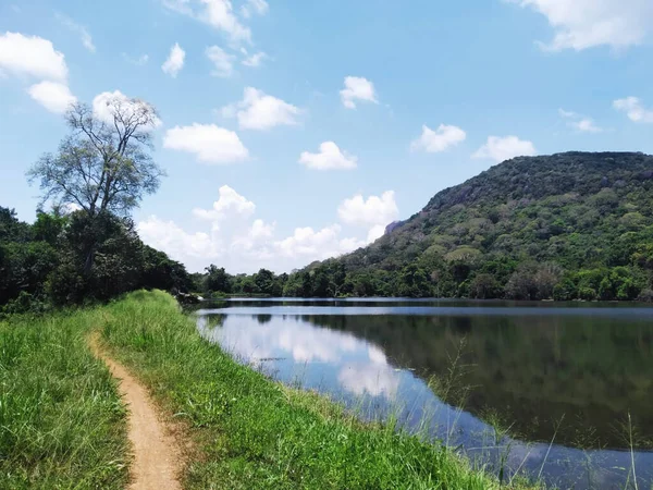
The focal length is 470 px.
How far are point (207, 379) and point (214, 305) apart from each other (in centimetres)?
5905

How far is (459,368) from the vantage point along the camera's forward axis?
1869 centimetres

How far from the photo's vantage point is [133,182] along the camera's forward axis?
2486 centimetres

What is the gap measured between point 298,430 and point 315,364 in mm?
13440

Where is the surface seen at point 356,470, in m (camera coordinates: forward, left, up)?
(5.14, -0.33, -2.50)

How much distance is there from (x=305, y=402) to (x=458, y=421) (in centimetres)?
444

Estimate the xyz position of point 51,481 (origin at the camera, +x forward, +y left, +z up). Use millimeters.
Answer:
(4109, 2427, -2091)

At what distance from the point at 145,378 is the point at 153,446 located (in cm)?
288

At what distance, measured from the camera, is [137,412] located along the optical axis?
658 centimetres

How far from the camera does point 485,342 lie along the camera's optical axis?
26.0 meters

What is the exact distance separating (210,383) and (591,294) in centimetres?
8126

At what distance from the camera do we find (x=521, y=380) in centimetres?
1722

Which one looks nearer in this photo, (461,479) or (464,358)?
(461,479)

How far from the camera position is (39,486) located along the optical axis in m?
3.99

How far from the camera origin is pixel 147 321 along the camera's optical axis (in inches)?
480

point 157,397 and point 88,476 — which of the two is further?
point 157,397

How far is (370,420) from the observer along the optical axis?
1047cm

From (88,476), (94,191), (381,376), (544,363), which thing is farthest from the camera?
(94,191)

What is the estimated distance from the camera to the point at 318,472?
16.7 ft

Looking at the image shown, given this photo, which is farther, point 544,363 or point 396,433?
point 544,363

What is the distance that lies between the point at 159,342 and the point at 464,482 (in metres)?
7.26

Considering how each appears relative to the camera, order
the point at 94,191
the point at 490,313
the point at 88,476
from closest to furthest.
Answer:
the point at 88,476, the point at 94,191, the point at 490,313

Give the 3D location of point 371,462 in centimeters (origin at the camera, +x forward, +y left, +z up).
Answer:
(557, -54, -260)
